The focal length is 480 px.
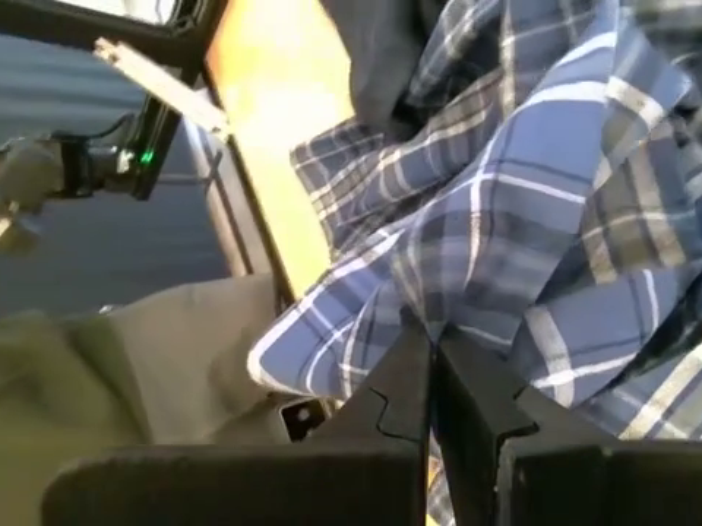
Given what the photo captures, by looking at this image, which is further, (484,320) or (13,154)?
(13,154)

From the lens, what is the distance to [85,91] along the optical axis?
97.12 inches

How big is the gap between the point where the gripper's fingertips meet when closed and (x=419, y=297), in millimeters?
12

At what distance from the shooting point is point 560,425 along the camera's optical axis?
0.060 meters

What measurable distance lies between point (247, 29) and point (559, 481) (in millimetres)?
516

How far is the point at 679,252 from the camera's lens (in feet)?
0.474

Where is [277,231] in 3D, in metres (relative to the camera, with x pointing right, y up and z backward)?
(-0.070, 0.030, -0.468)

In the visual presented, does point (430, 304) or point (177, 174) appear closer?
point (430, 304)

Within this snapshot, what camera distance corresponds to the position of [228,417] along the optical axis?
2.093ft

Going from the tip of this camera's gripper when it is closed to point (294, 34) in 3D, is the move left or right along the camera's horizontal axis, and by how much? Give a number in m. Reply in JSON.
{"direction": "left", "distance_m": 0.067}

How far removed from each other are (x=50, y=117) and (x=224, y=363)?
2.233 metres

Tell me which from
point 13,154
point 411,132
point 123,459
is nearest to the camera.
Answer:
point 123,459

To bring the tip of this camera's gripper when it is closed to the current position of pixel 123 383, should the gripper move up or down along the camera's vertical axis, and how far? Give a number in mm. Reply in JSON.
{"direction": "down", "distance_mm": 132}

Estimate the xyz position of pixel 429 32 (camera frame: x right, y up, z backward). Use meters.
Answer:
(0.043, 0.125, -0.254)

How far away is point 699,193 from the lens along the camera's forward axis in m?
0.153

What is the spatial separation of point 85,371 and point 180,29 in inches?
16.21

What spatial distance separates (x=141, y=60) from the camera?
1.664 ft

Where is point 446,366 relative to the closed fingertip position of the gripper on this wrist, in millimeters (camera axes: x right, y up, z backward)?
(-2, 0, 24)

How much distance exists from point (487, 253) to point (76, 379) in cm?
60.3

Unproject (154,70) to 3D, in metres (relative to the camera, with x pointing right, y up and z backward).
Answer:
(-0.205, 0.201, -0.512)

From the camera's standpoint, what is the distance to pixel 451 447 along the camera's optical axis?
0.084m

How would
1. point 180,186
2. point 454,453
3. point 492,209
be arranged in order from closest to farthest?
point 454,453
point 492,209
point 180,186

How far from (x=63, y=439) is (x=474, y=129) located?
0.512 m

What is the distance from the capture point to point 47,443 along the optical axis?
1.617 feet

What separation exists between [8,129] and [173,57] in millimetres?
2155

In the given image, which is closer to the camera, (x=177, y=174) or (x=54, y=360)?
(x=54, y=360)

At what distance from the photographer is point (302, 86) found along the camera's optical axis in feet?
1.359
